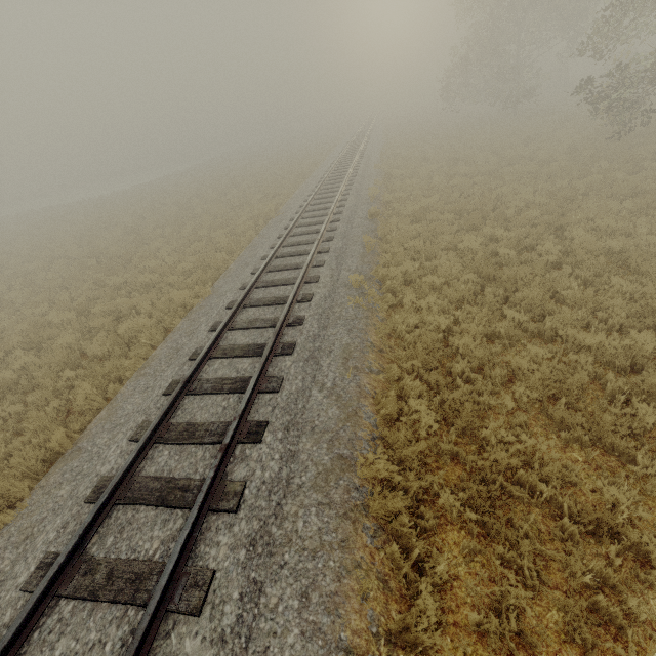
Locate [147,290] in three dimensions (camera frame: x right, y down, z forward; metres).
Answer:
(-6.98, -1.44, 12.66)

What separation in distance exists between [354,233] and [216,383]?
8.56 meters

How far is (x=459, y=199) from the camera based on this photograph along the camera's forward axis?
14898 millimetres

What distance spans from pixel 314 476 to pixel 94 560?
9.67 feet

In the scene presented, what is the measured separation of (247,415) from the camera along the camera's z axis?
571 centimetres

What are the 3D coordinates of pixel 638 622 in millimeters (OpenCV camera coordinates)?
(3181, 3023, 3365)

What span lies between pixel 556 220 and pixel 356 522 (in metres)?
11.1

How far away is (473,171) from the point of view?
1714 cm

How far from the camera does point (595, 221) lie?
10477 millimetres

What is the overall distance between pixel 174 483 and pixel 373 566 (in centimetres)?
304

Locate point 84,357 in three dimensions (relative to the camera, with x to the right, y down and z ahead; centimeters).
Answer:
(-738, 89, 995)

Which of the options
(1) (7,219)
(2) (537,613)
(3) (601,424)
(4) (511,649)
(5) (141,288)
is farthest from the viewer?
(1) (7,219)

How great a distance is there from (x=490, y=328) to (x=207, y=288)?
9.08m

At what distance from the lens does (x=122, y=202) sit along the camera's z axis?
108 feet

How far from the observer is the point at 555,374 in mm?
5805

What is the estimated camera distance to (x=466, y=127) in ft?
97.2

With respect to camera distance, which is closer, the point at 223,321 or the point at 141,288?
the point at 223,321

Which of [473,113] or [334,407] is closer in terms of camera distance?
[334,407]

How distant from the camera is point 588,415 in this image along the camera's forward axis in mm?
5379

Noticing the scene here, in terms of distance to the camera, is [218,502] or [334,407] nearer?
[218,502]

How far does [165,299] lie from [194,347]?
180 inches

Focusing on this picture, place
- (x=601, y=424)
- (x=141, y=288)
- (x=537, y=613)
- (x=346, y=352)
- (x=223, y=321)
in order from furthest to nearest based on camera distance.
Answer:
(x=141, y=288) > (x=223, y=321) > (x=346, y=352) > (x=601, y=424) > (x=537, y=613)
